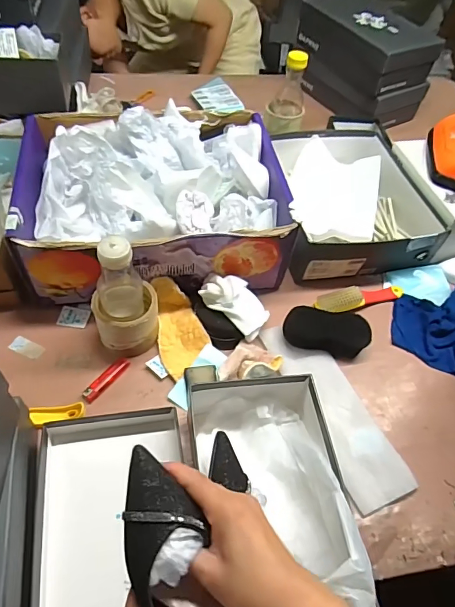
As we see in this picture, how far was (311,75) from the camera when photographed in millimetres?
1101

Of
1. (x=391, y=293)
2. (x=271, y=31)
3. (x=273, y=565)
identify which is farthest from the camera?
(x=271, y=31)

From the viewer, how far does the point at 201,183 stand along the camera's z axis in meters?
0.685

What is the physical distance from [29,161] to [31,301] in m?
0.216

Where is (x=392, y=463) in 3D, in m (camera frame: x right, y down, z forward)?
(0.213, 0.207, 0.556)

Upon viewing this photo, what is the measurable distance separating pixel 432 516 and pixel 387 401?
156mm

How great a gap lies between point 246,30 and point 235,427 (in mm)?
1356

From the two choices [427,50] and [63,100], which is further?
[427,50]

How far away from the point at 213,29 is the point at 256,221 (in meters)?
0.883

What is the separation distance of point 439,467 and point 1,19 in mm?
1070

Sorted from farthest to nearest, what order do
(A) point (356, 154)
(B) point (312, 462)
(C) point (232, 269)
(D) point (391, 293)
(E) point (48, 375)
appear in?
(A) point (356, 154) > (D) point (391, 293) > (C) point (232, 269) > (E) point (48, 375) > (B) point (312, 462)

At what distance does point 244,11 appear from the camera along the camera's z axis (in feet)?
4.575

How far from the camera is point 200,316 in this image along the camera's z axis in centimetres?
64.9

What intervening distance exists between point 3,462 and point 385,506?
444 millimetres

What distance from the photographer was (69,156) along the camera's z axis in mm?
694

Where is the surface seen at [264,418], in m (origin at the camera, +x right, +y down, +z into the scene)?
(0.048, 0.149, 0.557)

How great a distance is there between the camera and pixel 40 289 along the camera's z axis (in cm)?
64.0

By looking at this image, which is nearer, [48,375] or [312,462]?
[312,462]

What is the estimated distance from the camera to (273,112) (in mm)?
936

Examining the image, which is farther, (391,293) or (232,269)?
(391,293)

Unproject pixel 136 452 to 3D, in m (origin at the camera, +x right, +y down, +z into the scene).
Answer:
(-0.074, 0.120, 0.342)

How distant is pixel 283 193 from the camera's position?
26.04 inches

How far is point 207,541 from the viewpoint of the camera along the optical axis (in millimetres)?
324
